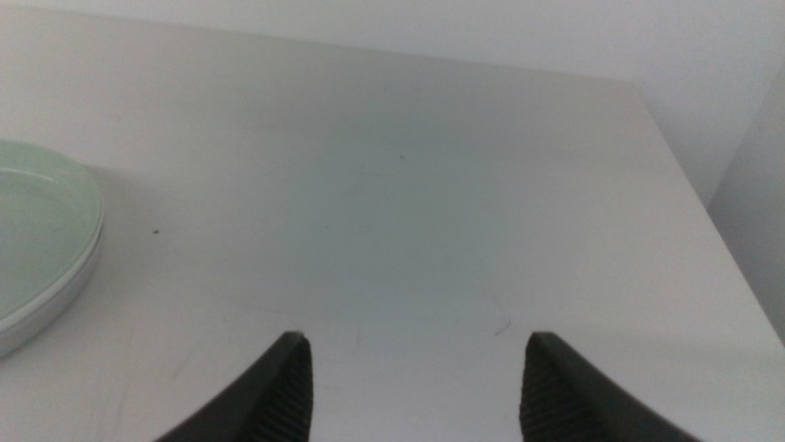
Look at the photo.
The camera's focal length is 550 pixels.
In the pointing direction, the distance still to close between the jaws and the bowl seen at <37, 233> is 19.0 cm.
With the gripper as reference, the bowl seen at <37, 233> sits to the left.
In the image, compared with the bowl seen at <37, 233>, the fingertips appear lower.
